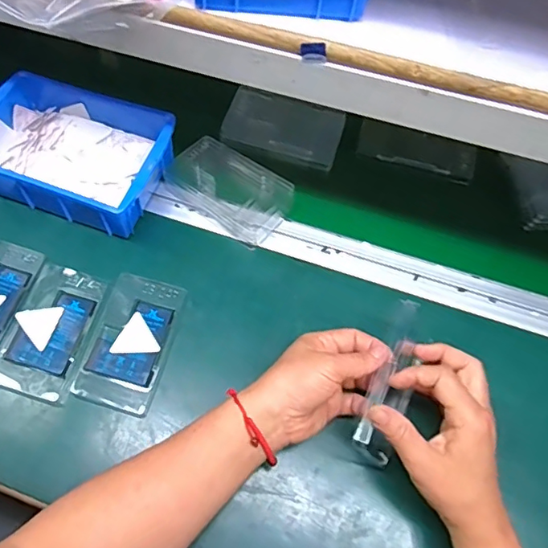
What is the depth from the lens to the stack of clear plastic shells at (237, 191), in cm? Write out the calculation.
Edge pixels: (177, 155), (280, 224)
Actual size across the view ≈ 13.6 cm
Size in pixels = √((280 - 177)² + (224 - 155)²) = 124 px
Focal length ≈ 520 px
Depth = focal length × actual size / size in pixels = 520 × 13.6 / 124 = 57.0 cm
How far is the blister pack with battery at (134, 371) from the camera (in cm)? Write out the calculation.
Edge pixels: (150, 280), (105, 406)
Actual size across the view ≈ 12.8 cm
Size in pixels = √((150 - 105)² + (406 - 280)²) = 134 px
Depth = focal length × actual size / size in pixels = 520 × 12.8 / 134 = 49.7 cm
